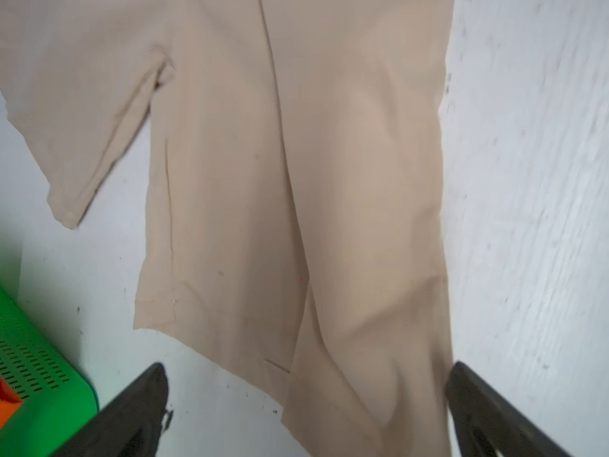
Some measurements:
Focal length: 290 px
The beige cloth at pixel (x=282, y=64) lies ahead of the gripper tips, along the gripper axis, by 0.146 meters.
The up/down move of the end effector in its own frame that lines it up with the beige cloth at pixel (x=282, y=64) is 0.084 meters up.
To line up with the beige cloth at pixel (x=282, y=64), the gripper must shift left.
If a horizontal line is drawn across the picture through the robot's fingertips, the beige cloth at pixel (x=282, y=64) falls above it.
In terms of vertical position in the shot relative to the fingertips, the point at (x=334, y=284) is further up.
